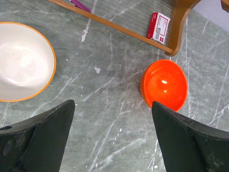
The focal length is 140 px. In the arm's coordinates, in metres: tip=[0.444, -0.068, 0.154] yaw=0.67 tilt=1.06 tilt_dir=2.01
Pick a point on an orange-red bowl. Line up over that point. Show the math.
Orange-red bowl: at (164, 84)
Spot straight below the gripper: (88, 105)
Offset right in the picture ≈ 0.160 m
Offset up in the picture ≈ 0.048 m
Picture right, in the arm's axes = (cos(yaw), sin(yaw)) = (cos(0.67), sin(0.67)) = (0.784, 0.621)
Picture up, in the arm's axes = (-sin(yaw), cos(yaw)) = (-0.621, 0.784)
Move = offset right · picture right + offset up · picture up = 0.160 · (0.784, 0.621) + 0.048 · (-0.621, 0.784) = (0.096, 0.137) m
New position = tip + move = (0.444, -0.068) + (0.096, 0.137) = (0.540, 0.069) m
Distance to move = √(0.096² + 0.137²) = 0.167 m
Already lined up (within 0.02 m)? 0.167 ≥ 0.02, so no
